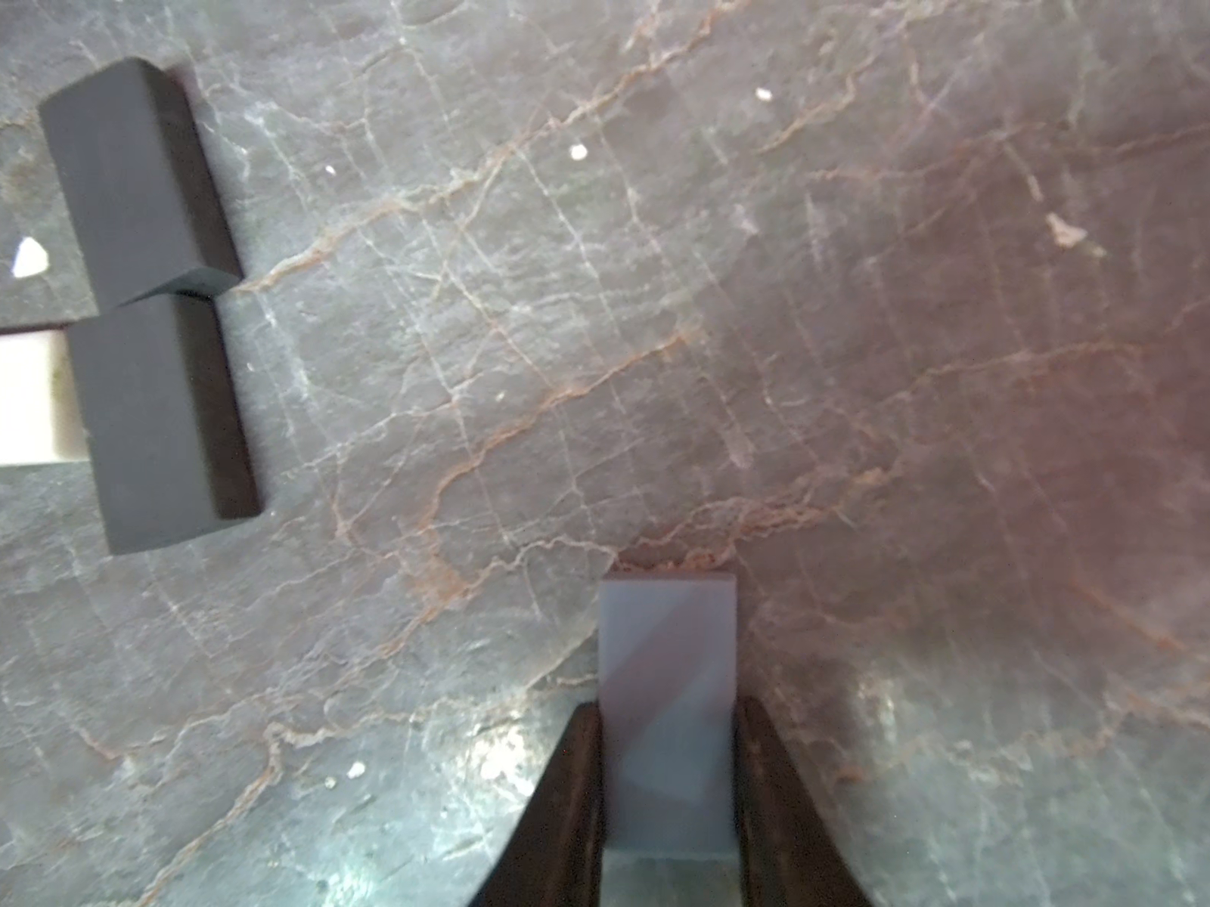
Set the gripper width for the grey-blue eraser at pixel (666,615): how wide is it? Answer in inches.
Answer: About 0.9 inches
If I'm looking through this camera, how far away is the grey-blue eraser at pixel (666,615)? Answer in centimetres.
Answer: About 9.0 centimetres
